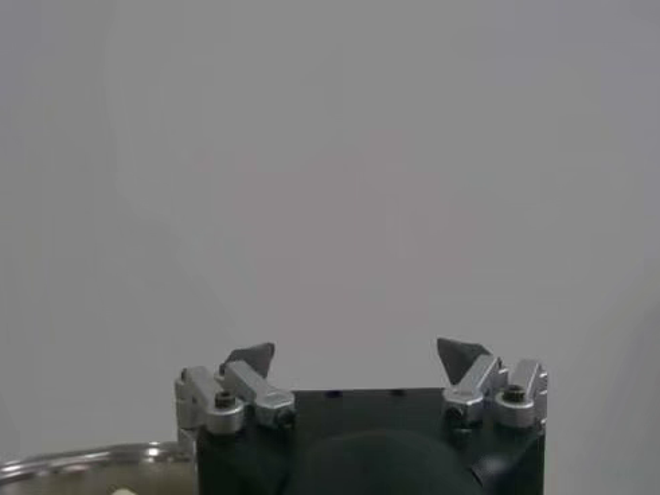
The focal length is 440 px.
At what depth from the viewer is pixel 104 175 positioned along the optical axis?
28.55 inches

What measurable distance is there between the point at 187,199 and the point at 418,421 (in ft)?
2.04

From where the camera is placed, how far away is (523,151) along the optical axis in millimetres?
643

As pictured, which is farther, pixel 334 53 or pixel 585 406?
pixel 334 53

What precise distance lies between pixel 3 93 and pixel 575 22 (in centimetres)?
93.8

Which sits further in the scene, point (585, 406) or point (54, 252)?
point (54, 252)

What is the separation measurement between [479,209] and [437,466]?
0.57 m

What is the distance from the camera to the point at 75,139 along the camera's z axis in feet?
2.43

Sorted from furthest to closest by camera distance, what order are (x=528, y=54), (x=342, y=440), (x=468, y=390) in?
(x=528, y=54)
(x=468, y=390)
(x=342, y=440)

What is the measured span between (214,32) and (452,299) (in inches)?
22.58

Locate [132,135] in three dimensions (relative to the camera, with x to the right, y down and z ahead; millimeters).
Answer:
(-320, -182, 730)

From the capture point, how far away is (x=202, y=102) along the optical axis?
2.376 ft

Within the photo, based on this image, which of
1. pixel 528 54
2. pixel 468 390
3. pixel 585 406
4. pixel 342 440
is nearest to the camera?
pixel 342 440

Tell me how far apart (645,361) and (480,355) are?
53.8 cm

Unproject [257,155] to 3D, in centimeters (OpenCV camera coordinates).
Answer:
(-11.3, -14.3, 69.7)

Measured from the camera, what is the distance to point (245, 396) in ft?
0.53

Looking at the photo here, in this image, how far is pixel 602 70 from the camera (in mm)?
646

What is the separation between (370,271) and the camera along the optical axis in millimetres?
646

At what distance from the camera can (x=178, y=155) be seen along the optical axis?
714 mm

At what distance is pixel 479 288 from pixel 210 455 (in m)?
0.55

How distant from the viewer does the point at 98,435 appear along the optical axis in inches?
26.14

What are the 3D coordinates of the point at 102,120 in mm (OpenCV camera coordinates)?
(-373, -208, 741)

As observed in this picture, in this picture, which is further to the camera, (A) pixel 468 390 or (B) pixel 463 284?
(B) pixel 463 284
